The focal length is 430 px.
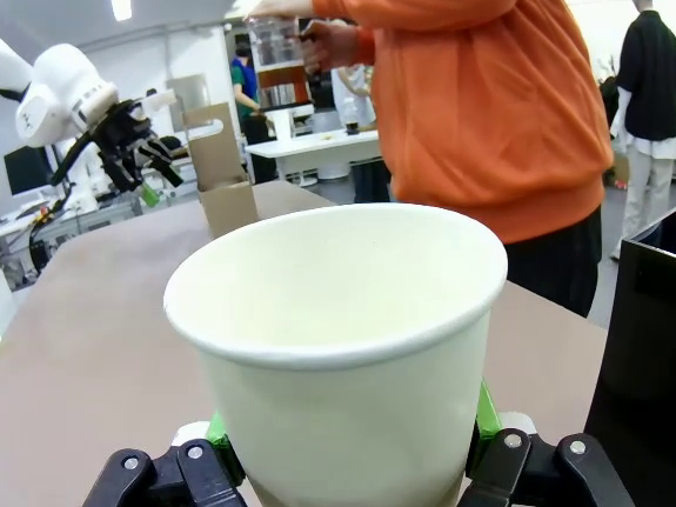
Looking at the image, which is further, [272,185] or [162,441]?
[272,185]

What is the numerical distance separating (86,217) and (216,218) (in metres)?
1.757

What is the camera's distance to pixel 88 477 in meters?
0.235

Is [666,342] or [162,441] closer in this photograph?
[666,342]

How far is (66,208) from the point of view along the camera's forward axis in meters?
1.987

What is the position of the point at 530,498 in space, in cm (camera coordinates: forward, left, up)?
(8.8, -4.9, -6.1)

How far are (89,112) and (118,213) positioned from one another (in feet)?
5.597

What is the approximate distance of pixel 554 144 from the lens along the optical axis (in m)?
0.466

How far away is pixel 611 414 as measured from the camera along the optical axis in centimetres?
15.8

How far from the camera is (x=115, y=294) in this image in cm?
54.5

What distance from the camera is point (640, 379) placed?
142mm

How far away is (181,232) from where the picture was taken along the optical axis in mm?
788

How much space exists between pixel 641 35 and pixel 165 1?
475.8 cm

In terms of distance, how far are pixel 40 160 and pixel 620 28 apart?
7341 millimetres

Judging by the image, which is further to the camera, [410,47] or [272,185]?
[272,185]

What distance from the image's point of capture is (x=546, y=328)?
0.329 m

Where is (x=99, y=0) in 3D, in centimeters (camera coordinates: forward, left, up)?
(333.3, 240.1, 261.1)
